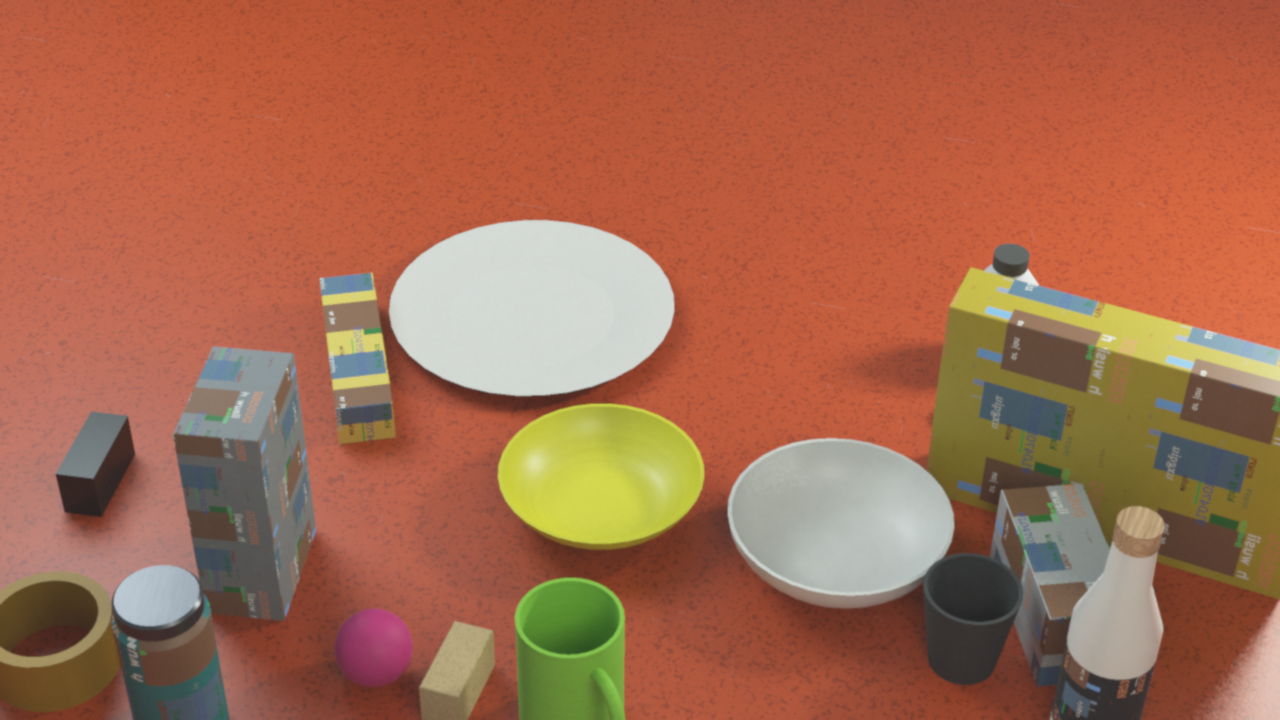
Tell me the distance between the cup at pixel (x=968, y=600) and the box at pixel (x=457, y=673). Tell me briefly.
About 1.3 ft.

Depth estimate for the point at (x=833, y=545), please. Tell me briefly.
Roughly 5.3 ft from the viewpoint.

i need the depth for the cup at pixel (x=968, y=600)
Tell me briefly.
It's about 5.0 ft away.

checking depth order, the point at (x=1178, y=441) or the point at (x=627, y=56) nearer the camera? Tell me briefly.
That's the point at (x=1178, y=441).

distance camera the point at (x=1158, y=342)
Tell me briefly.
Somewhere near 4.9 ft.

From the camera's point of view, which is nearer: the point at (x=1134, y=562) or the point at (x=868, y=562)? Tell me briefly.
Closer: the point at (x=1134, y=562)

